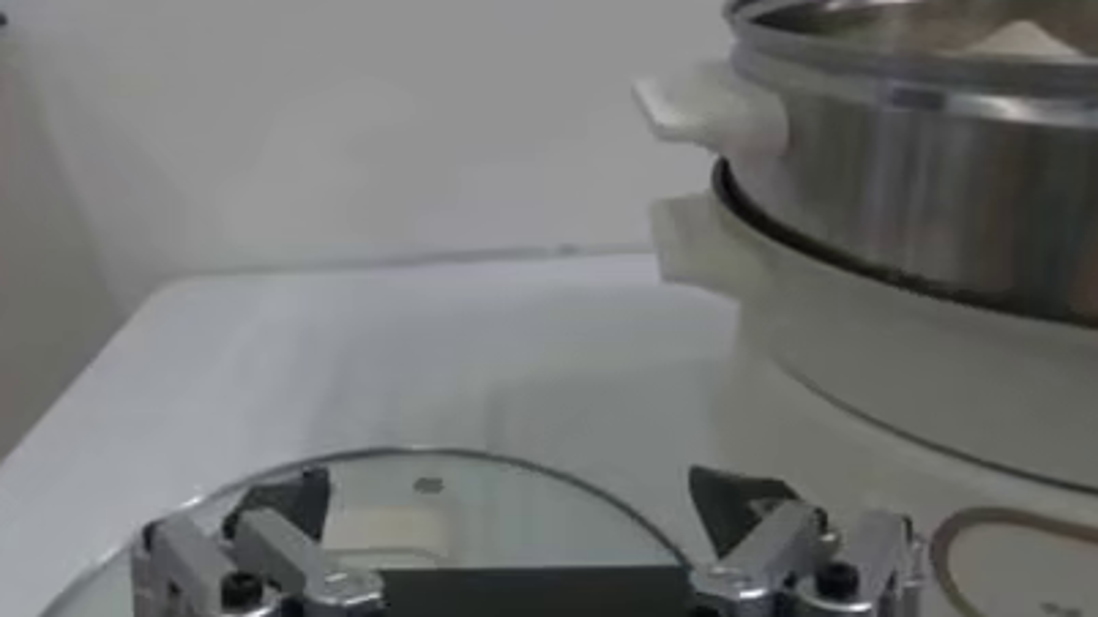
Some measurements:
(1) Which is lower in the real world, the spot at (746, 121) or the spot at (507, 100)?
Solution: The spot at (507, 100) is lower.
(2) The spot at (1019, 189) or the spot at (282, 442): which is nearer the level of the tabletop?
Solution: It's the spot at (282, 442).
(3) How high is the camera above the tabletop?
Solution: The camera is at 27.2 centimetres.
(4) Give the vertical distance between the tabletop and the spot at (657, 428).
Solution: It's 0.0 centimetres up.
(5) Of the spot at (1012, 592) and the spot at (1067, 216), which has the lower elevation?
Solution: The spot at (1012, 592) is lower.
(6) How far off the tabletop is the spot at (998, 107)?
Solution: Its height is 20.6 centimetres.
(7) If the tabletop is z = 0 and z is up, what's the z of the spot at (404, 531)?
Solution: Its height is 6.7 centimetres.
